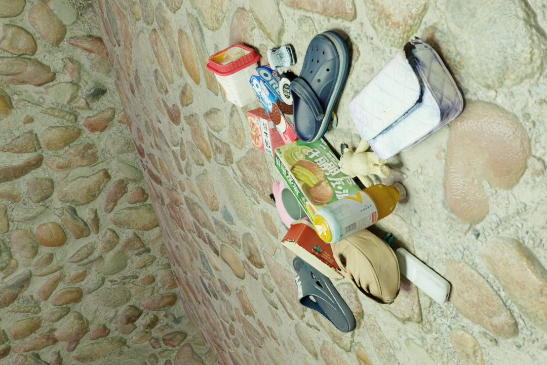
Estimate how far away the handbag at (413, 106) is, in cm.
76.2
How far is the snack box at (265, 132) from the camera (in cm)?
123.7
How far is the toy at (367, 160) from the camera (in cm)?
90.7
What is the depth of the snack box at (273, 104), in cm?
110.9
